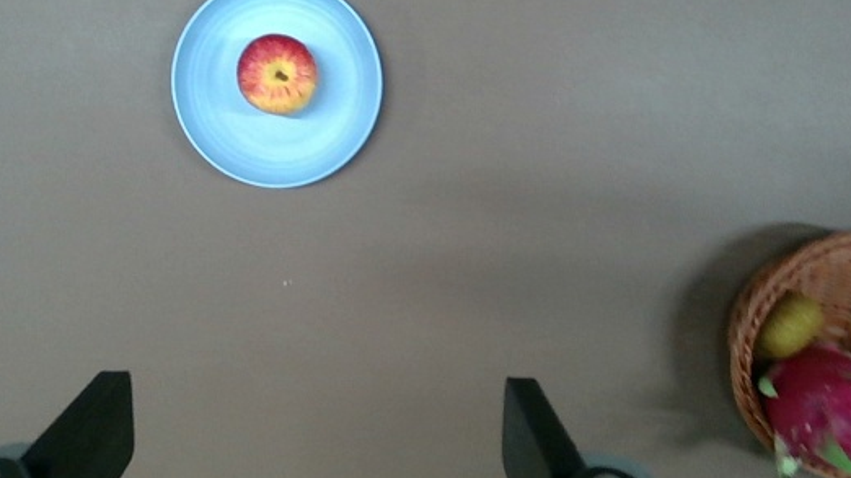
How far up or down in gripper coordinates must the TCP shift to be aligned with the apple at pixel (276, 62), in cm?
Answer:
Up 12.6 cm.
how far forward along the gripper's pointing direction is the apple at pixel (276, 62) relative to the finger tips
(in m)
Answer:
Roughly 0.400 m.
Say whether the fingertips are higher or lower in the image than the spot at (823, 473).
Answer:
Higher.
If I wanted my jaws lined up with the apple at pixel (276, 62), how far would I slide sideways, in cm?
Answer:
Left 6.2 cm.
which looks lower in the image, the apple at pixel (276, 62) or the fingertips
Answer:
The fingertips.
